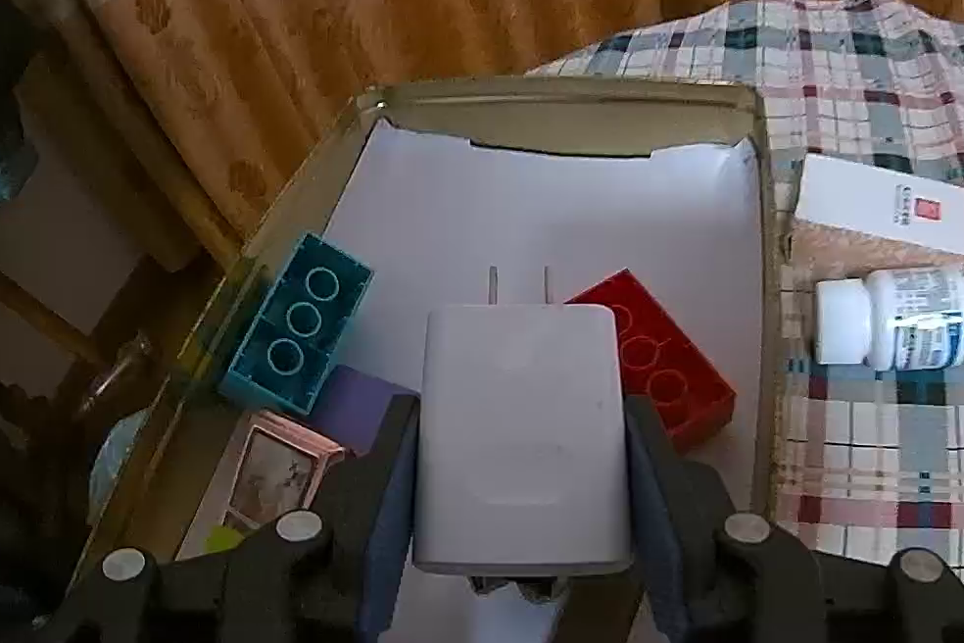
Scanning the image from right to left, is the white pill bottle at 899,321 passed before the white charger block at 523,489?
=> yes
In top-left-origin pixel coordinates, would checking whether the y of the white pill bottle at 899,321 is below the y of the white charger block at 523,489 numerically return true?
=> yes
Counting objects from the left edge of the photo, would the white charger block at 523,489 be counted before the white pill bottle at 899,321?
=> yes
If the arm drove the camera straight at either of the white charger block at 523,489 or the white pill bottle at 899,321 at the same speed, which would leave less time to stop before impact?
=> the white charger block
